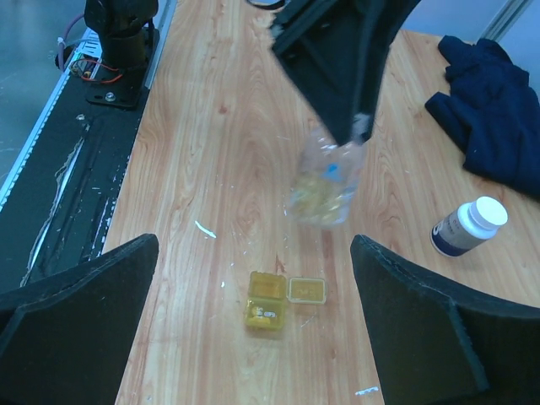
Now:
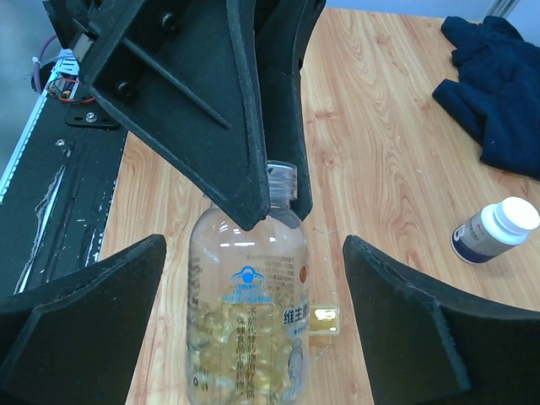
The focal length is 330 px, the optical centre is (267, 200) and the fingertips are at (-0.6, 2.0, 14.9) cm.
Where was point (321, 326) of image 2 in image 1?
[308, 297]
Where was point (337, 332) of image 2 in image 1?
[321, 303]
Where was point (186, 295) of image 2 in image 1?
[188, 262]
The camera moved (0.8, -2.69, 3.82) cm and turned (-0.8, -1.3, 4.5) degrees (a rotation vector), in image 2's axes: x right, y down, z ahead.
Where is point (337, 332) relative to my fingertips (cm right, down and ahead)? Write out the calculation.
Same point in image 1: (321, 303)
Lens distortion: small
With the camera's turn undone = (321, 303) rotated by (0.8, 1.3, -4.5) degrees = (336, 294)
Shift in y = 294 - 332 = -38 px
Pixels from centre = 294 - 200 = 94 px
Depth = (focal length · move down - pixels from centre · move ahead) / shift = (330 · (-2.69) - 94 · 3.82) / (-38) = (-887.7 - 359.08) / (-38) = -1246.78 / (-38) = 32.8 cm
Right of the camera = (x - centre x) · depth / focal length = (337 - 267) · 32.8 / 330 = 7.0 cm
Down from the camera = (y - centre y) · depth / focal length = (332 - 200) · 32.8 / 330 = 13.1 cm
From the fingertips = (right, down, depth) - fingertips = (7.0, 13.1, 32.8) - (-0.6, 2.0, 14.9) = (7.6, 11.1, 17.9) cm
Between the fingers? no
